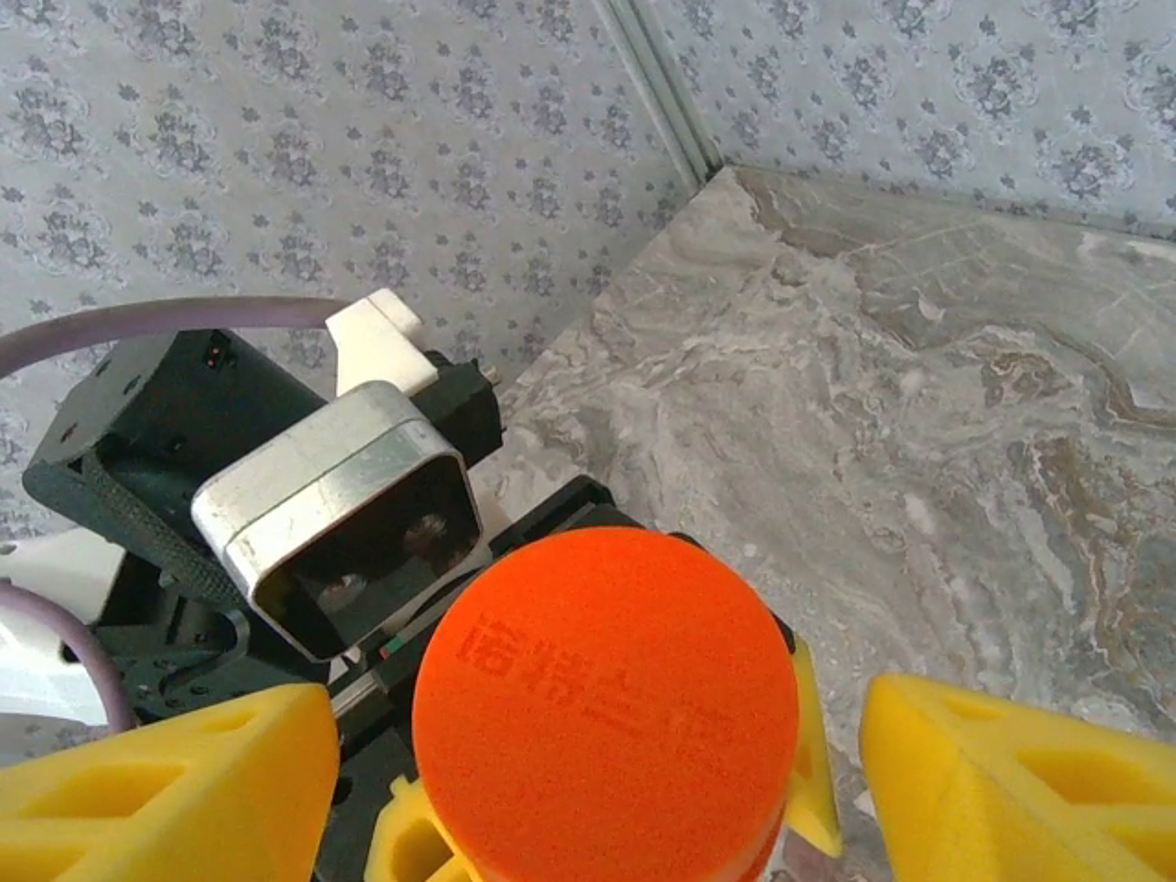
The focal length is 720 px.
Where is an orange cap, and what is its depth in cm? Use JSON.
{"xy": [607, 702], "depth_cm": 8.6}
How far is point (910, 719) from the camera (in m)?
0.08
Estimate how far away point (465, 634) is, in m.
0.09
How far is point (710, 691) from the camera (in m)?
0.09
